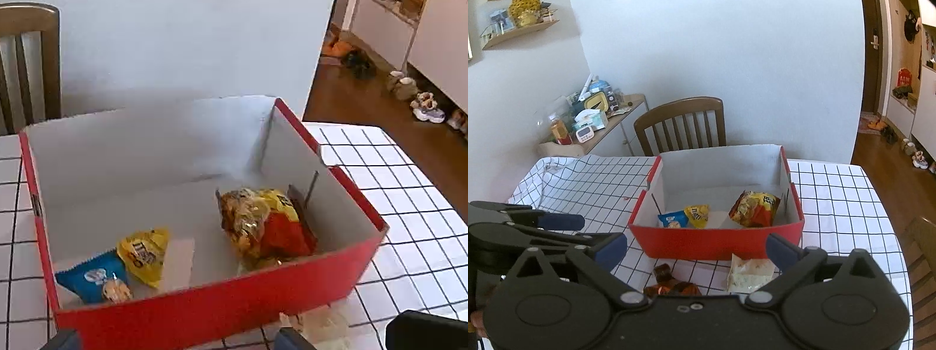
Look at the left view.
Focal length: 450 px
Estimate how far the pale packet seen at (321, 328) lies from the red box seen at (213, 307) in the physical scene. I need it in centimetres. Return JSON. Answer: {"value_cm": 10.1}
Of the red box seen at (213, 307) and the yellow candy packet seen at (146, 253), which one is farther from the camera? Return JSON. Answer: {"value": "yellow candy packet"}
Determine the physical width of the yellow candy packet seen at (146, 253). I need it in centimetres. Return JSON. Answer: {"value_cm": 4.6}
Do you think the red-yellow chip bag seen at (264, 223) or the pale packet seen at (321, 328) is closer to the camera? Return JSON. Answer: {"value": "pale packet"}
